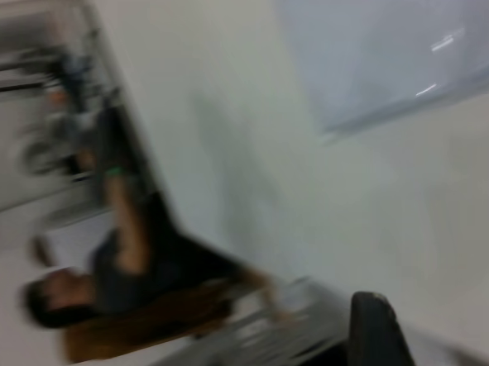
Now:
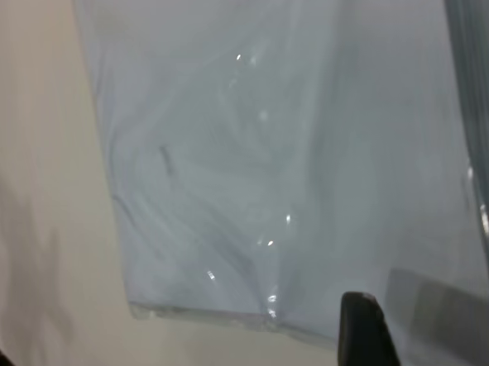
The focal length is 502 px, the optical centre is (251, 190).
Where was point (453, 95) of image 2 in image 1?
out of view
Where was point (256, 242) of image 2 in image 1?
[444, 1]
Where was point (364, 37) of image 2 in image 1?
out of view
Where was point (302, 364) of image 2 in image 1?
out of view
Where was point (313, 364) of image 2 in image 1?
out of view
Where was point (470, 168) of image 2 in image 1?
out of view
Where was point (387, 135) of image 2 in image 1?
out of view
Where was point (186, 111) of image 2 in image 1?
out of view
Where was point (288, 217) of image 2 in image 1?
out of view
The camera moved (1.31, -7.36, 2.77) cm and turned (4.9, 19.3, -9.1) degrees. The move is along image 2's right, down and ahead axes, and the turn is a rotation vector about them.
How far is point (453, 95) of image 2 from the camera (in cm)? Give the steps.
Match in image 1: out of view, so can't triangulate
Depth by eye: about 13.4 cm
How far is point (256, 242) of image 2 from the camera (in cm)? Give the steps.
Match in image 1: (444, 1)
Lens distortion: small
Corrected for the turn = (444, 1) rotated by (-4.9, -19.3, 9.1) degrees = (285, 77)
Disparity in y = 77 - 242 = -165 px
Pixels from centre = 77 - 190 = -113 px
Depth = (focal length * move down - pixels from centre * move ahead) / disparity = (502 * (-7.36) - (-113) * 2.77) / (-165) = (-3694.72 - (-313.01)) / (-165) = -3381.71 / (-165) = 20.5 cm
